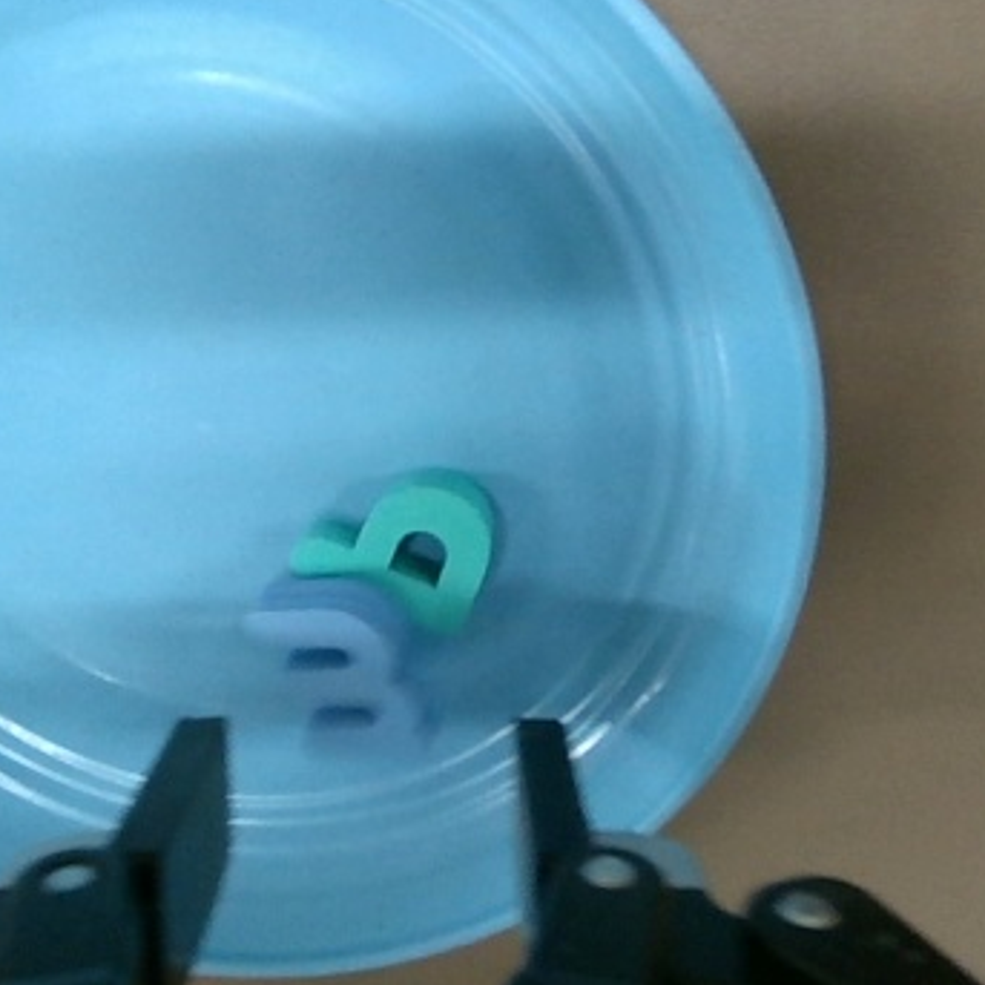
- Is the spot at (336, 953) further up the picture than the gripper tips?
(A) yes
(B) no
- B
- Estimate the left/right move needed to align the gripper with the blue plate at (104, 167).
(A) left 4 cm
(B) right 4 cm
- A
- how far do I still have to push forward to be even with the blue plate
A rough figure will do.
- 2 cm
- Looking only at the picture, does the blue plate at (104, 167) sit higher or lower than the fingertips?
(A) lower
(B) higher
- B
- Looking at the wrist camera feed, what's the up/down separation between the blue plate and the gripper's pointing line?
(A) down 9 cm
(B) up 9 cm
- B
